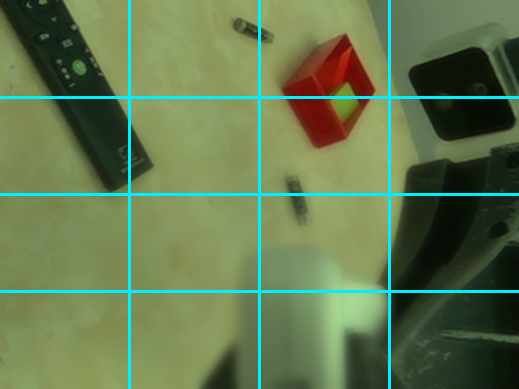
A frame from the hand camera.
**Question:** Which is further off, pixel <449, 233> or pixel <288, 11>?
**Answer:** Pixel <288, 11>.

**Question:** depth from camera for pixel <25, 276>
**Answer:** ~0.357m.

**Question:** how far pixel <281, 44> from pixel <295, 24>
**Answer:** ~0.040m.

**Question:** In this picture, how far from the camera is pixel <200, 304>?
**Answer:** ~0.449m.

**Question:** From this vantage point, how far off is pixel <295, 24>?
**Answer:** ~0.643m.

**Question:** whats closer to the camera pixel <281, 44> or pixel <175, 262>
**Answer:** Pixel <175, 262>.

